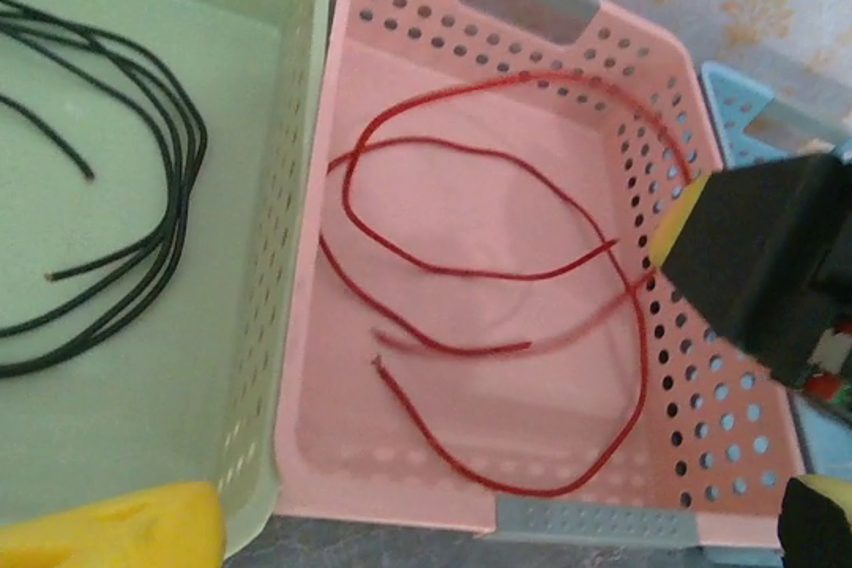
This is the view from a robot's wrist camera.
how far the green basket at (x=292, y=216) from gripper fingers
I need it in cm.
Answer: 14.4
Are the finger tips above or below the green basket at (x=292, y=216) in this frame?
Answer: below
